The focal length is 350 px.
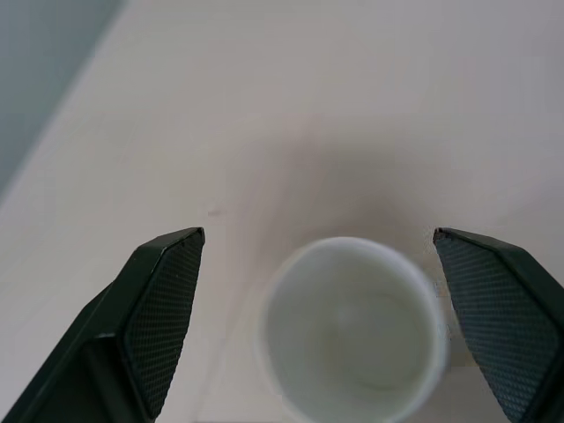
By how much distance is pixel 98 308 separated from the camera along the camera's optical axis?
0.06 meters

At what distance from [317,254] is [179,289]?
0.08m

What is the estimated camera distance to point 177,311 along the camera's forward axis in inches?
3.17

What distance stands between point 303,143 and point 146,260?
0.24m

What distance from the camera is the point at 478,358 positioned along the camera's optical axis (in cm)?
8.1

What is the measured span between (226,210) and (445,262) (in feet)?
0.74

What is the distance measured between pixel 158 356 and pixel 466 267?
0.246ft

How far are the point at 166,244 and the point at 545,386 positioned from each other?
0.259 ft

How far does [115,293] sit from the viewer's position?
64 mm

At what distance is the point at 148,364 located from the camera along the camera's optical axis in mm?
65

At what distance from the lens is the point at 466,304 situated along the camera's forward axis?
0.09 metres

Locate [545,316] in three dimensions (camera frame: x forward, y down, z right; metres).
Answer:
(0.061, 0.019, 0.047)

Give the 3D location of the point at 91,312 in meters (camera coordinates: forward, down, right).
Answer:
(0.062, 0.018, -0.034)

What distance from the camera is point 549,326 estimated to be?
6.1cm

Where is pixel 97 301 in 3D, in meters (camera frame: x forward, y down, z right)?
(0.065, 0.017, -0.035)

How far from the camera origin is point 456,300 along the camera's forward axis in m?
0.09

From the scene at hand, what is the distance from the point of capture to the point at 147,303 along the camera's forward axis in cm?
6.5
